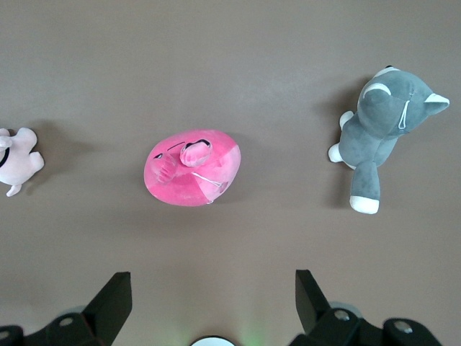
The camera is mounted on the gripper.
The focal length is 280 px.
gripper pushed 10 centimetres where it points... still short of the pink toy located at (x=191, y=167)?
Yes.
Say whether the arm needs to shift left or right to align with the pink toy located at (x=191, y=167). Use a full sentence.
To center on the pink toy located at (x=191, y=167), the arm must translate left.
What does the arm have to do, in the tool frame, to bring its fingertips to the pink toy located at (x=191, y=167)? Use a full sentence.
Using the gripper's own axes, the move from the fingertips to the pink toy located at (x=191, y=167) is 5.4 centimetres left, 3.5 centimetres up and 30.6 centimetres forward.
